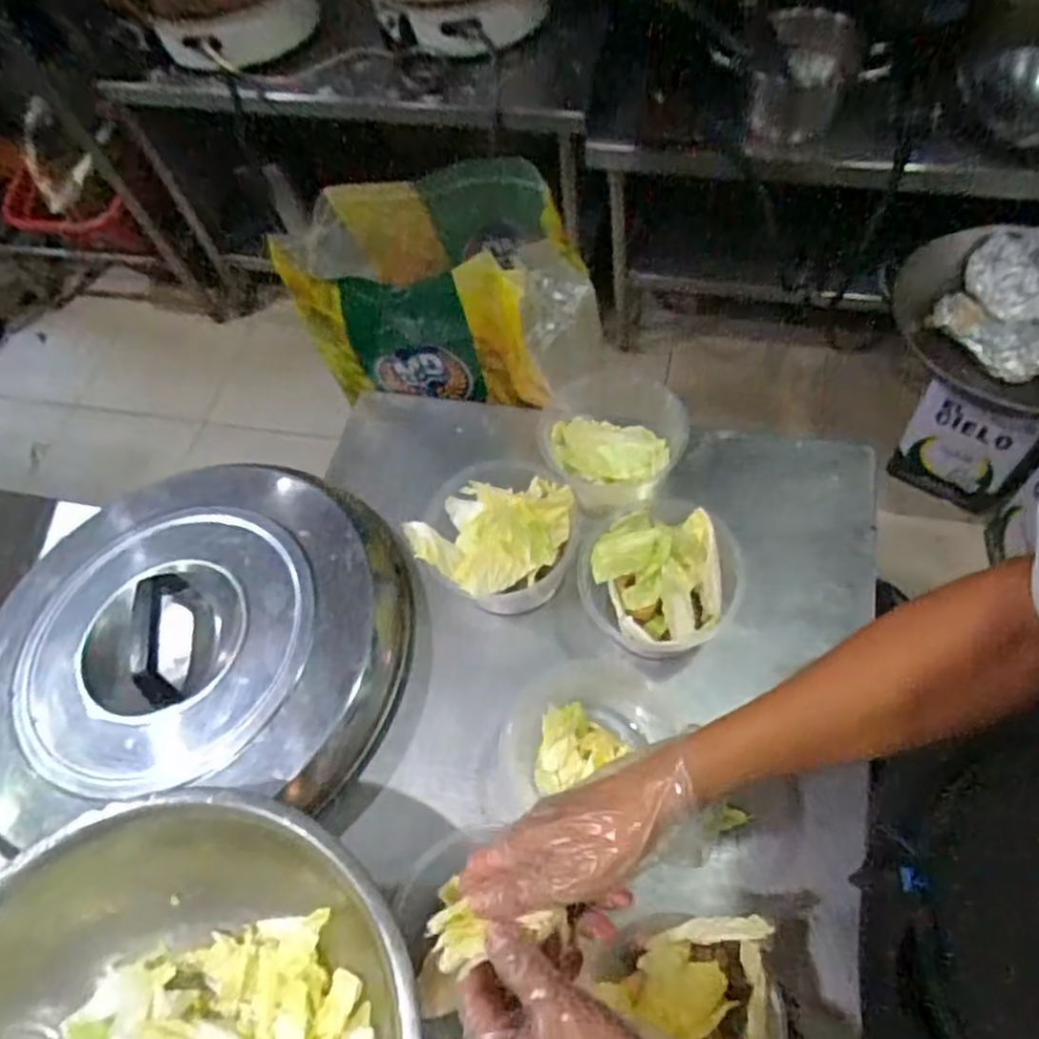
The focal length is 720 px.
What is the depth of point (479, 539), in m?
0.634
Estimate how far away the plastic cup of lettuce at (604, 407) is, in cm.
75.4
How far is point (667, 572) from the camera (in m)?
0.633
